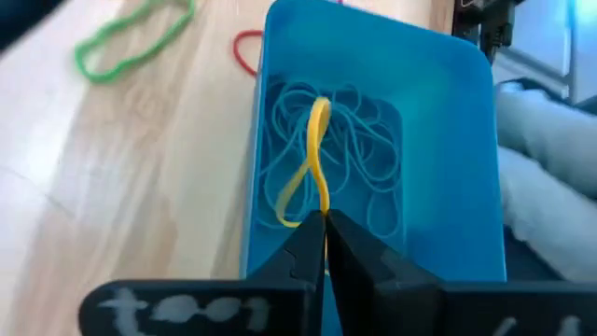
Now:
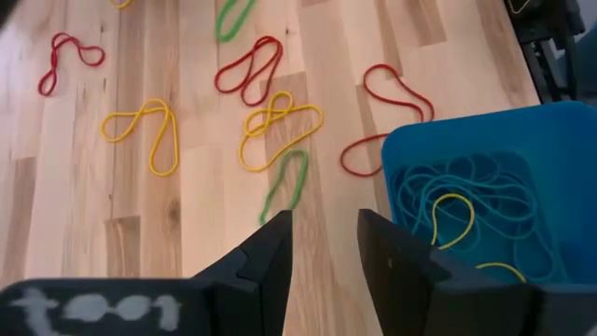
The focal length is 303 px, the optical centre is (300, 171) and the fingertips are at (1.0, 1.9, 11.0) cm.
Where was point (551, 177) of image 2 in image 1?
[425, 147]
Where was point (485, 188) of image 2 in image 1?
[365, 128]
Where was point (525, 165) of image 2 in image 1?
[400, 123]
